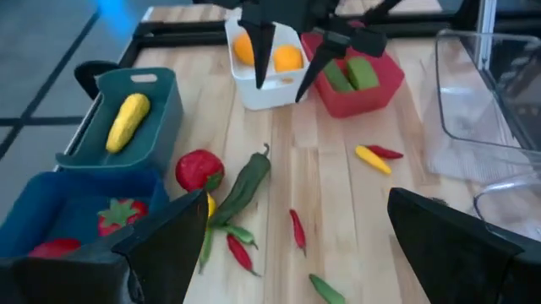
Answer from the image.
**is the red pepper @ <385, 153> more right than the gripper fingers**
yes

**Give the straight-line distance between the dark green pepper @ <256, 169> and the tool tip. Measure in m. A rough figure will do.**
0.29 m

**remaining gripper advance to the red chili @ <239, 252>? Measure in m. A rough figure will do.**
0.19 m

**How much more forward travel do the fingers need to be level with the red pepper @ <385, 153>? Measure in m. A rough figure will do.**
0.31 m

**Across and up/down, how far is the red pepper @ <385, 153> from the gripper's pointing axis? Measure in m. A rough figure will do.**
right 0.16 m, then down 0.09 m

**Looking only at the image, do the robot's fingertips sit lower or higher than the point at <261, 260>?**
higher

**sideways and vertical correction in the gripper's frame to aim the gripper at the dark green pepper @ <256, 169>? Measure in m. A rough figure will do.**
left 0.04 m, then down 0.10 m

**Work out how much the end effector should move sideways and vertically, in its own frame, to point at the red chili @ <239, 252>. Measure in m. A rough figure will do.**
left 0.05 m, then down 0.18 m

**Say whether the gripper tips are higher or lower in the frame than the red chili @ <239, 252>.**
higher

